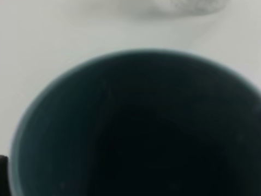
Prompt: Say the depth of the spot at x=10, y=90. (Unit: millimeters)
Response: Roughly 298 millimeters from the viewpoint.

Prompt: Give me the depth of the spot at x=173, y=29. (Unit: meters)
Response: Roughly 0.349 meters from the viewpoint.

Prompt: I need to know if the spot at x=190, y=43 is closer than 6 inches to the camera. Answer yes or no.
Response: No.

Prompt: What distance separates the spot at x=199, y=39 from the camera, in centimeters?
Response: 33.9 centimeters from the camera.

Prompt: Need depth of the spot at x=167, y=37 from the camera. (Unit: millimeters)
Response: 342 millimeters from the camera.

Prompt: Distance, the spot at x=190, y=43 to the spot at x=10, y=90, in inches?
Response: Best guess: 7.1 inches.

